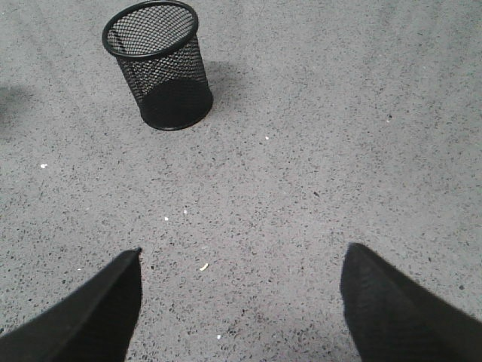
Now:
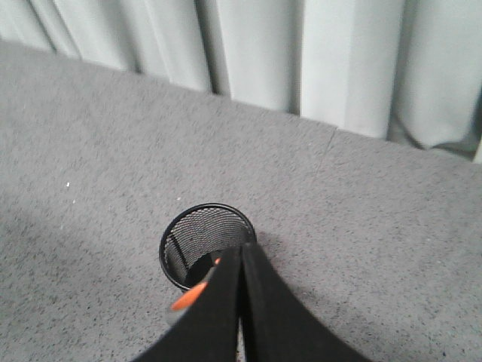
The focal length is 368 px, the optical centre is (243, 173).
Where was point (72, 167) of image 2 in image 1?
[16, 42]
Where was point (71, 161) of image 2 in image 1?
[14, 38]
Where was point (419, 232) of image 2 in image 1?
[360, 40]
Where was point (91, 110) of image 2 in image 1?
out of view
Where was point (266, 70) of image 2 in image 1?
out of view
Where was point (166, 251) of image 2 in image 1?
[109, 42]
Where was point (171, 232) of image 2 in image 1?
[113, 28]
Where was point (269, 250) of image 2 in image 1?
[221, 74]
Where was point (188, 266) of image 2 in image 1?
[141, 92]
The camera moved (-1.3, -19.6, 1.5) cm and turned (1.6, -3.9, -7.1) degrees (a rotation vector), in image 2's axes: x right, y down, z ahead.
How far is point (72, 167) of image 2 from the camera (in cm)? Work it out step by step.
Match in image 1: (16, 42)
Lens distortion: small
Corrected for the turn = (16, 42) rotated by (-1.6, 3.9, 7.1) degrees = (67, 34)
Parallax in y = 34 - 167 = -133 px
Pixels from centre = 34 - 173 = -139 px
Depth = (focal length * move down - pixels from centre * move ahead) / parallax = (368 * (-19.6) - (-139) * 1.5) / (-133) = (-7212.8 - (-208.5)) / (-133) = -7004.3 / (-133) = 52.7 cm
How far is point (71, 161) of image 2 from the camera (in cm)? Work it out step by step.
Match in image 1: (14, 38)
Lens distortion: small
Corrected for the turn = (14, 38) rotated by (-1.6, 3.9, 7.1) degrees = (66, 30)
Parallax in y = 30 - 161 = -131 px
Pixels from centre = 30 - 173 = -143 px
Depth = (focal length * move down - pixels from centre * move ahead) / parallax = (368 * (-19.6) - (-143) * 1.5) / (-131) = (-7212.8 - (-214.5)) / (-131) = -6998.3 / (-131) = 53.4 cm
